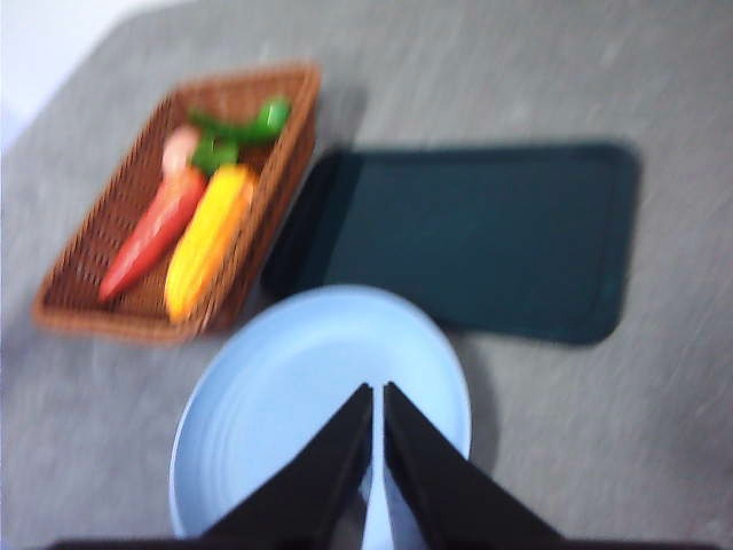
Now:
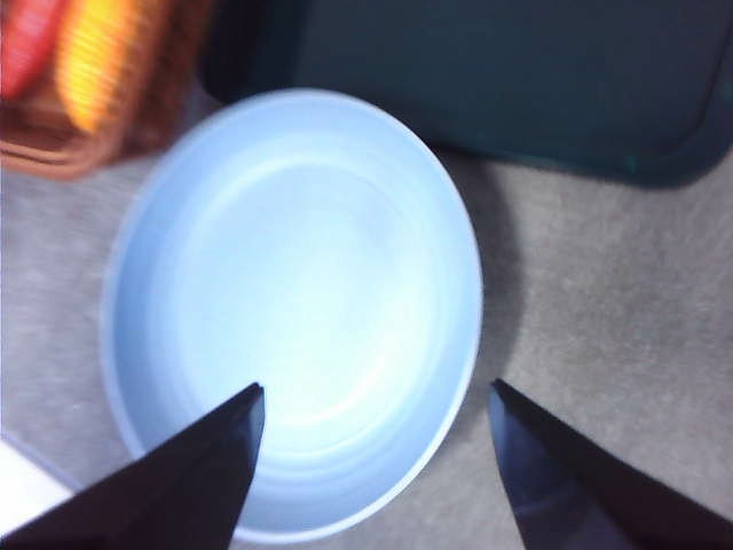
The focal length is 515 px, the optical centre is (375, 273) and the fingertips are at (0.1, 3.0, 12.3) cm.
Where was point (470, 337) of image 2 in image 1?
[465, 443]
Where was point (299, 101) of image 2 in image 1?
[341, 293]
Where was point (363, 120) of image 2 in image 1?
[385, 303]
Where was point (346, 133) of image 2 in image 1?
[371, 313]
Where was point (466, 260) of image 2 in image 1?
[455, 389]
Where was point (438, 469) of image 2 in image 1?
out of view
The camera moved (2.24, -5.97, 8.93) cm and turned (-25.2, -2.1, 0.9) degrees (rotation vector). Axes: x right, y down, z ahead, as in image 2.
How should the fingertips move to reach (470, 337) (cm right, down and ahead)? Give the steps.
In image 1: (465, 443)
Lens distortion: small
Without the rotation = (465, 443) rotated by (25.2, 2.1, -0.9) degrees = (481, 209)
Disparity in y = 209 − 337 = -128 px
Pixels from centre = 209 − 273 = -64 px
Depth = (focal length × move down − pixels from centre × move ahead) ÷ disparity = (515 × (-5.97) − (-64) × 8.93) ÷ (-128) = (-3074.55 − (-571.52)) ÷ (-128) = -2503.03 ÷ (-128) = 19.6 cm
Right of the camera = (x − centre x) × depth ÷ focal length = (470 − 375) × 19.6 ÷ 515 = 3.6 cm
Down from the camera = (y − centre y) × depth ÷ focal length = (337 − 273) × 19.6 ÷ 515 = 2.4 cm
From the fingertips = (right, down, depth) − fingertips = (3.6, 2.4, 19.6) − (0.1, 3.0, 12.3) = (3.5, -0.6, 7.3) cm
Would closing now pinch that exact spot? no
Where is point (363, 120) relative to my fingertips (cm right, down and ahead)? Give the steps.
In image 1: (385, 303)
Lens distortion: small
Without the rotation = (385, 303) rotated by (25.2, 2.1, -0.9) degrees = (404, 66)
Disparity in y = 66 − 120 = -54 px
Pixels from centre = 66 − 273 = -207 px
Depth = (focal length × move down − pixels from centre × move ahead) ÷ disparity = (515 × (-5.97) − (-207) × 8.93) ÷ (-54) = (-3074.55 − (-1848.51)) ÷ (-54) = -1226.04 ÷ (-54) = 22.7 cm
Right of the camera = (x − centre x) × depth ÷ focal length = (363 − 375) × 22.7 ÷ 515 = -0.5 cm
Down from the camera = (y − centre y) × depth ÷ focal length = (120 − 273) × 22.7 ÷ 515 = -6.7 cm
From the fingertips = (right, down, depth) − fingertips = (-0.5, -6.7, 22.7) − (0.1, 3.0, 12.3) = (-0.6, -9.7, 10.4) cm
Would closing now pinch that exact spot? no
